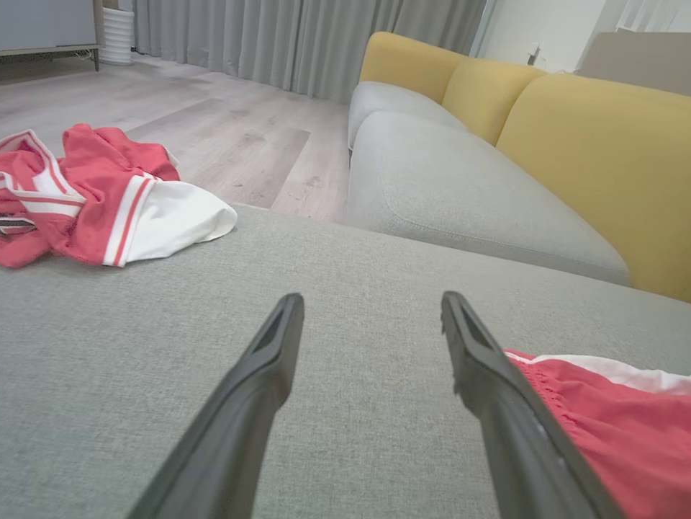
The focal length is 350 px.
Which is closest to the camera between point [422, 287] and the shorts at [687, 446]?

the shorts at [687, 446]

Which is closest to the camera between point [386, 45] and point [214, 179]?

point [214, 179]

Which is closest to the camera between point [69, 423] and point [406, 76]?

point [69, 423]

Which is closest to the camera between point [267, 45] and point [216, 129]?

point [216, 129]

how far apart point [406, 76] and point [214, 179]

about 186 centimetres

